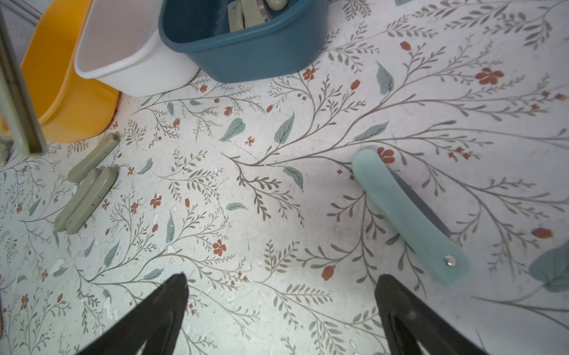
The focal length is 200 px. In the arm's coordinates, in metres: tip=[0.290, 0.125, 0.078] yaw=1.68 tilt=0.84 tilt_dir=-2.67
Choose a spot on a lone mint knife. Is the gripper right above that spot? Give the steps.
Lone mint knife: at (409, 215)
Going straight down, the gripper lands at: (315, 269)
Offset right in the picture ≈ 0.068 m
Offset up in the picture ≈ 0.036 m
Picture right, in the arm's axes = (cos(yaw), sin(yaw)) = (cos(1.68), sin(1.68)) = (-0.109, 0.994)
Picture up, in the arm's axes = (-sin(yaw), cos(yaw)) = (-0.994, -0.109)
Move = offset right × picture right + offset up × picture up = 0.068 × (-0.109, 0.994) + 0.036 × (-0.994, -0.109) = (-0.043, 0.064) m
Target = tip + move = (0.290, 0.125) + (-0.043, 0.064) = (0.247, 0.189) m
Distance to move = √((-0.043)² + 0.064²) = 0.077 m
Lined up (within 0.02 m)? 0.077 ≥ 0.02, so no
